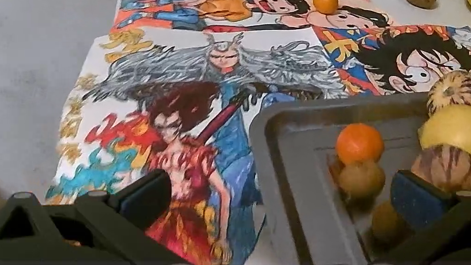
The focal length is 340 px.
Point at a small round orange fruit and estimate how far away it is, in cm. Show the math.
Location: (359, 141)
Edge pixels: (335, 146), (383, 140)
Size in the image = √((383 - 335)² + (146 - 140)²) = 48 px
Actual size ≈ 3.4 cm
Depth = focal length × actual size / size in the image = 340 × 3.4 / 48 = 24.1 cm
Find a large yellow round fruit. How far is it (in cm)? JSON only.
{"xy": [462, 126], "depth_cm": 21.3}
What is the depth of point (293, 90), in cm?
30.3
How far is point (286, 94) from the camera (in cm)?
29.6
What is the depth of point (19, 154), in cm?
59.4
